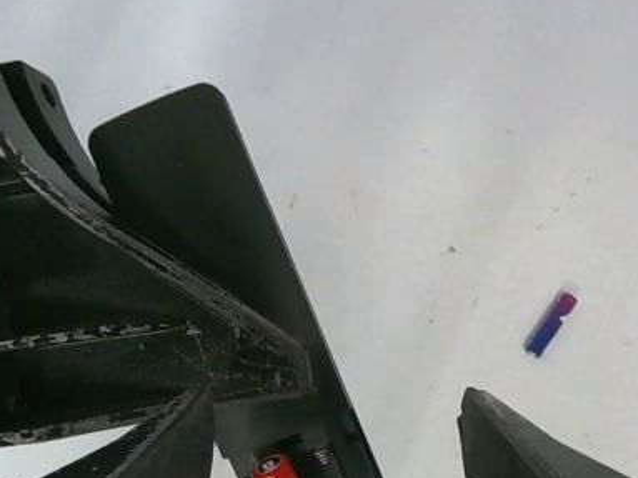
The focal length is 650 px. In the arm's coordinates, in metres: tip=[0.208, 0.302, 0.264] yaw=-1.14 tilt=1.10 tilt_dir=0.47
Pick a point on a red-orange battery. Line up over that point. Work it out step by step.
Red-orange battery: at (275, 477)
Where the gripper would land: (344, 414)
Gap right in the picture ~ -0.019 m
Gap up in the picture ~ -0.017 m
Picture right, in the arm's axes = (cos(yaw), sin(yaw)) = (cos(-1.14), sin(-1.14)) = (0.418, -0.909)
Picture up, in the arm's axes = (-sin(yaw), cos(yaw)) = (0.909, 0.418)
Move = gap right * picture right + gap up * picture up = -0.019 * (0.418, -0.909) + (-0.017) * (0.909, 0.418) = (-0.023, 0.010) m
Target = tip + move = (0.208, 0.302) + (-0.023, 0.010) = (0.185, 0.312) m
Length of the move = sqrt((-0.023)**2 + 0.010**2) = 0.025 m
Lined up before the move (within 0.02 m)? 0.025 >= 0.02, so no
